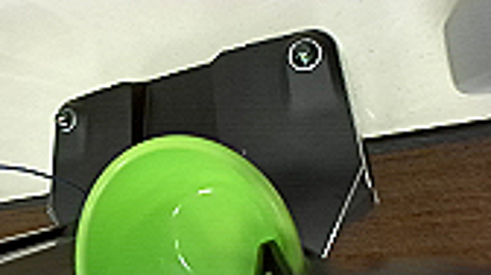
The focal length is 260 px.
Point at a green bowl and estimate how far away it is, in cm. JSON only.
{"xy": [185, 215], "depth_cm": 16.6}
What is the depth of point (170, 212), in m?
0.166
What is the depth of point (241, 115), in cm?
46.3
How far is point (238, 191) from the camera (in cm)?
15.6
